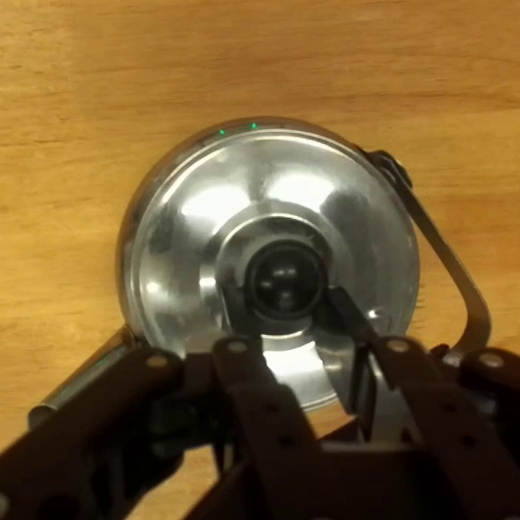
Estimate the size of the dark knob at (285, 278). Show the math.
Actual size ≈ 2.4 cm
Endpoints: (285, 241), (285, 319)
Size in pixels = 319 - 241 = 78 px
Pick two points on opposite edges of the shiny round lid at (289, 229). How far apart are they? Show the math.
Actual size ≈ 9.7 cm
Endpoints: (118, 245), (408, 218)
Size in pixels = √((408 - 118)² + (245 - 218)²) = 291 px
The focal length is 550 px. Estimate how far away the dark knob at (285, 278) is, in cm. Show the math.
Depth = focal length × actual size / size in pixels = 550 × 2.4 / 78 = 16.9 cm
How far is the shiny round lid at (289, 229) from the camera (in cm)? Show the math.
Depth = focal length × actual size / size in pixels = 550 × 9.7 / 291 = 18.3 cm
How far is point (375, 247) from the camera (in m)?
0.180
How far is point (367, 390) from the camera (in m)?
0.118
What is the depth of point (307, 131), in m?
0.180
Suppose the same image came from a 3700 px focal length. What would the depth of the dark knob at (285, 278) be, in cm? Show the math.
Depth = focal length × actual size / size in pixels = 3700 × 2.4 / 78 = 113.8 cm
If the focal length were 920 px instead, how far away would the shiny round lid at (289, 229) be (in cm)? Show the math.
Depth = focal length × actual size / size in pixels = 920 × 9.7 / 291 = 30.7 cm
